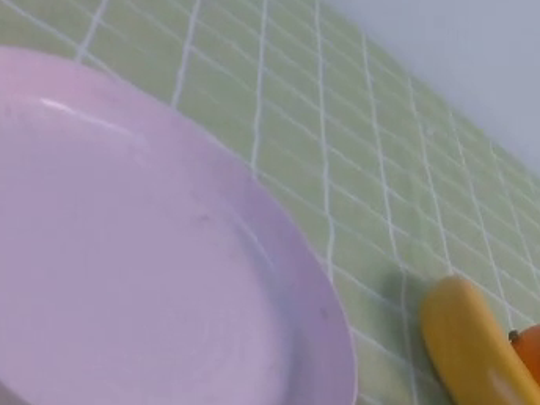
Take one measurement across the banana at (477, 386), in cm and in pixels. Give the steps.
Real span ≈ 3.4 cm
Endpoints: (454, 402), (520, 359)
Span in pixels = √((520 - 454)² + (402 - 359)²) = 79 px
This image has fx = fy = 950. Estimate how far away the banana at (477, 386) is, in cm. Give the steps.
Distance = focal length × real span / span in pixels = 950 × 3.4 / 79 = 40.9 cm
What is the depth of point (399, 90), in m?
0.700
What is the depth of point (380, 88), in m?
0.673
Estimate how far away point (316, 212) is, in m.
0.463
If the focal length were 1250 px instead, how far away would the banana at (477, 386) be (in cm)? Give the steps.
Distance = focal length × real span / span in pixels = 1250 × 3.4 / 79 = 53.8 cm
